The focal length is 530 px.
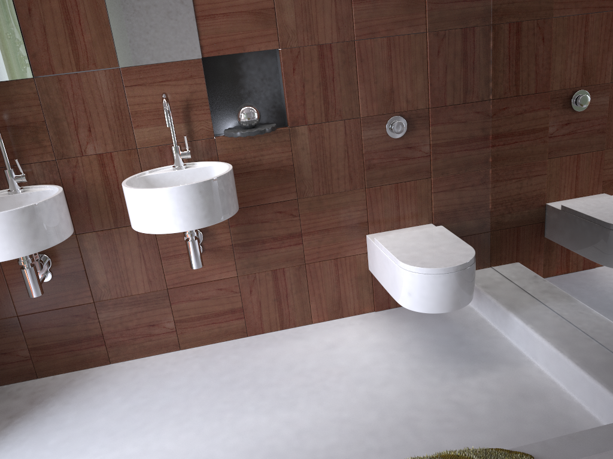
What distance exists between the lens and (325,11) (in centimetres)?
214

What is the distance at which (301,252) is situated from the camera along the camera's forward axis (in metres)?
2.44

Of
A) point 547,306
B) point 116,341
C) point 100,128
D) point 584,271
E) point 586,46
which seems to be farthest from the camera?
point 116,341

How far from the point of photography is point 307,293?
2.51 meters

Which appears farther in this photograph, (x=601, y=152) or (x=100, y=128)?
(x=100, y=128)

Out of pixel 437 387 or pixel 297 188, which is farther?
pixel 297 188

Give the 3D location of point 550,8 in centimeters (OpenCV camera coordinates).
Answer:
(87, -80, 190)

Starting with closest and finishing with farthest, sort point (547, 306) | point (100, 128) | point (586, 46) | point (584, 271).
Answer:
point (586, 46)
point (584, 271)
point (100, 128)
point (547, 306)

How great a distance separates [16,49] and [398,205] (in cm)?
168

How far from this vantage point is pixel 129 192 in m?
1.89

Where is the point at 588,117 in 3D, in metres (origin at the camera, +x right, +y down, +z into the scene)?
(0.96, -0.38, 1.81)

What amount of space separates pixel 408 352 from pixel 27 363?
65.7 inches

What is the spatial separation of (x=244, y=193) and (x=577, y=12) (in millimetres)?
1412

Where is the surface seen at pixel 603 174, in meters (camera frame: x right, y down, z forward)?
(1.00, -0.18, 1.78)

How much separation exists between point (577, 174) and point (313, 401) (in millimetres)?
1281

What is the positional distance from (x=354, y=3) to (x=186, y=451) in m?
1.82

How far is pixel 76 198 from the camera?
2.17 metres

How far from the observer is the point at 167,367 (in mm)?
2347

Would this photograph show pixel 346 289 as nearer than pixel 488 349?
No

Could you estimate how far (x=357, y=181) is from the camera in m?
2.39

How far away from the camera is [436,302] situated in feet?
6.71

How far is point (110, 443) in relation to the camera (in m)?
1.92

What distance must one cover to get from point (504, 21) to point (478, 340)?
1.35 metres
